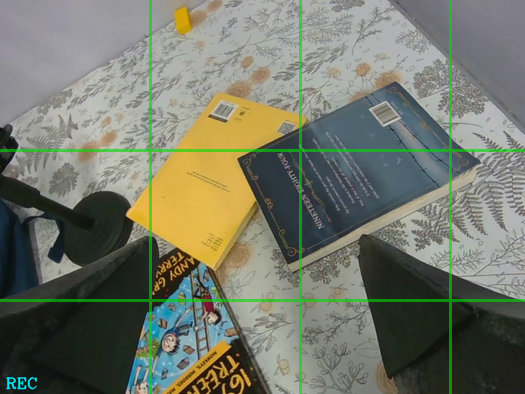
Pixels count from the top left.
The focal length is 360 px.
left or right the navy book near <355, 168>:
right
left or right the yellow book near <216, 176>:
left
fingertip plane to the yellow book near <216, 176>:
0.222 m
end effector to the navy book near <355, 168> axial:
0.186 m
